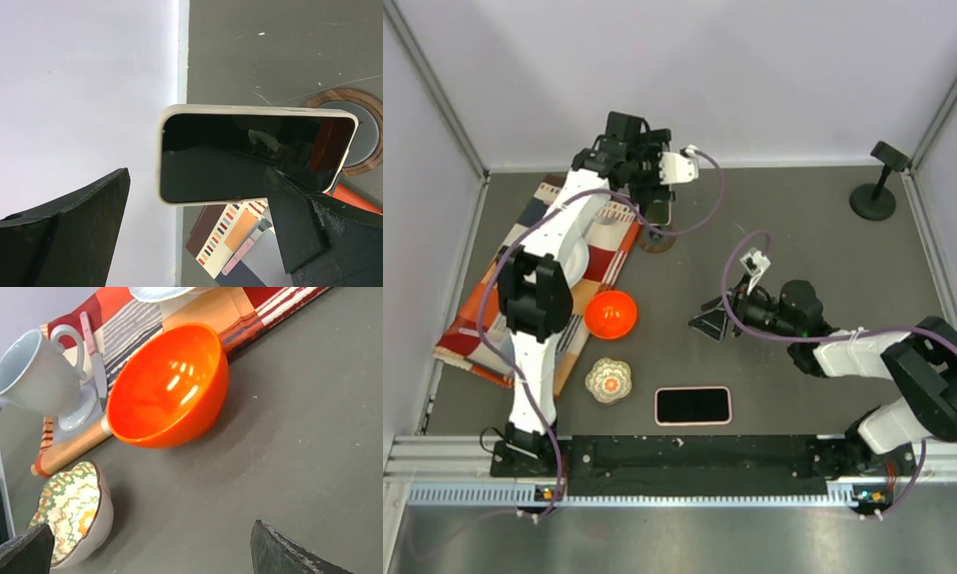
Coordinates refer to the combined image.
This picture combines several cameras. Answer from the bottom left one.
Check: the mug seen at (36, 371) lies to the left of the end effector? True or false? true
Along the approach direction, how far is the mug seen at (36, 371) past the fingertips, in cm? ~26.3 centimetres
